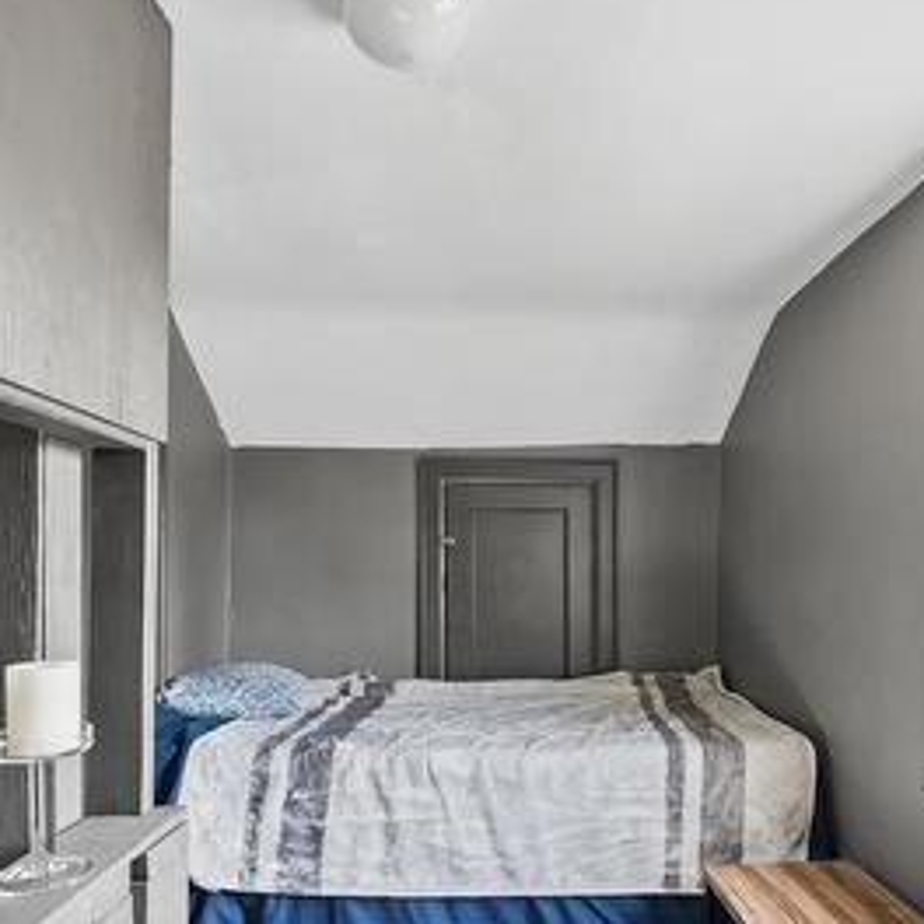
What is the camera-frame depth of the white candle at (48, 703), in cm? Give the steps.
Opposite edges: (44, 659), (44, 757)
Real span across the view ≈ 11.5 cm
Apparent span = 757 − 659 = 98 px
Focal length ≈ 810 px
Distance = focal length × real span ÷ apparent span = 810 × 11.5 ÷ 98 = 95.1 cm
